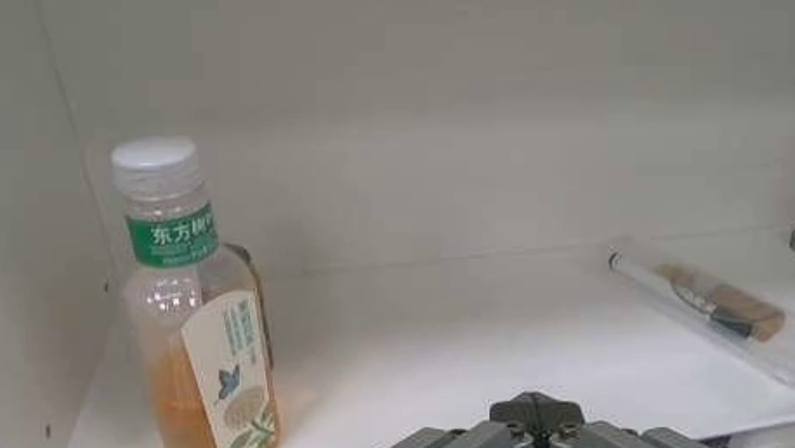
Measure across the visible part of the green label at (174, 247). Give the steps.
Actual span ≈ 2.3 cm
Edges: (170, 219), (178, 267)
Apparent span = √((178 − 170)² + (267 − 219)²) = 49 px
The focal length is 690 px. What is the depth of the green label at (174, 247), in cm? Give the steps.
Depth = focal length × actual span ÷ apparent span = 690 × 2.3 ÷ 49 = 32.4 cm
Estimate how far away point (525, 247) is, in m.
0.612
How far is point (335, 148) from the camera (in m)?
0.523
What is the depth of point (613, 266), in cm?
59.1
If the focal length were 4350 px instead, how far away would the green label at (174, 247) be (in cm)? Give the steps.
Depth = focal length × actual span ÷ apparent span = 4350 × 2.3 ÷ 49 = 204.2 cm
